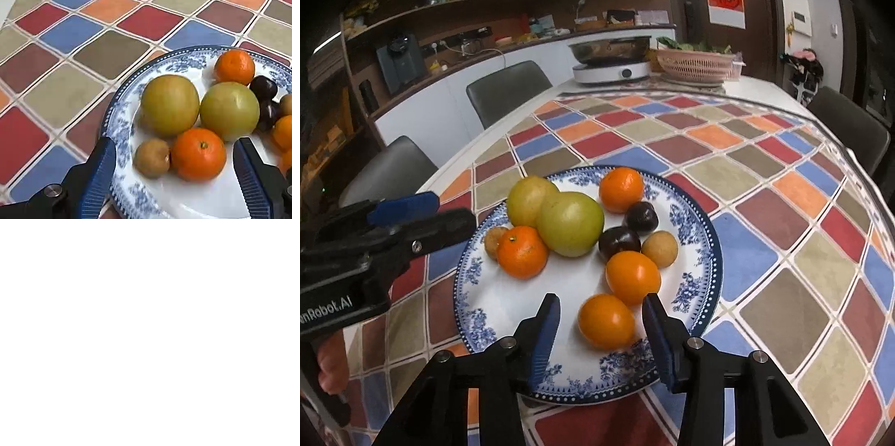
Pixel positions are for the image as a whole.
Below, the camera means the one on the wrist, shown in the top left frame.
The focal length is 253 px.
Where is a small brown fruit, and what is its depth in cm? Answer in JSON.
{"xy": [153, 157], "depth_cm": 17.2}
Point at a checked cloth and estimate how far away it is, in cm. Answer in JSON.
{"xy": [136, 13], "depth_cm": 34.0}
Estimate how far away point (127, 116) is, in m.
0.21
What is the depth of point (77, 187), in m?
0.08
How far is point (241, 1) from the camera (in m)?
0.38
